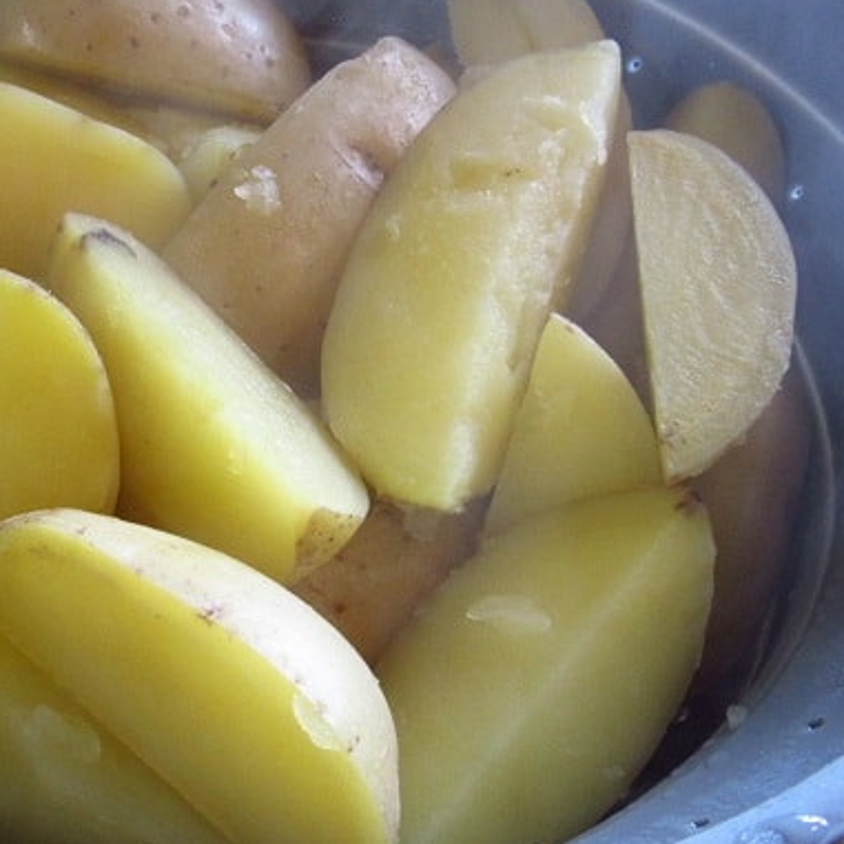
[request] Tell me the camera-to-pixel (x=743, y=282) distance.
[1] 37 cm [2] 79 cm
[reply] 1
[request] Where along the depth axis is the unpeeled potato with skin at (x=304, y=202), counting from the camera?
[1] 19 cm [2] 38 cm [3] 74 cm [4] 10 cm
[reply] 2
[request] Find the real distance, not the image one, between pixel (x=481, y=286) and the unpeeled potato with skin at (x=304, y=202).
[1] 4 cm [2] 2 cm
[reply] 1
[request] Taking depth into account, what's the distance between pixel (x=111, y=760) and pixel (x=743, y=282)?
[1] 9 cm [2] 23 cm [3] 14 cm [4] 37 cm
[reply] 3
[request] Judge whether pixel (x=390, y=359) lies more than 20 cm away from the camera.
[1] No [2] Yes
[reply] 2
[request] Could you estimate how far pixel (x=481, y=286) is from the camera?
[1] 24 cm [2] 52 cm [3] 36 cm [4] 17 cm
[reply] 3
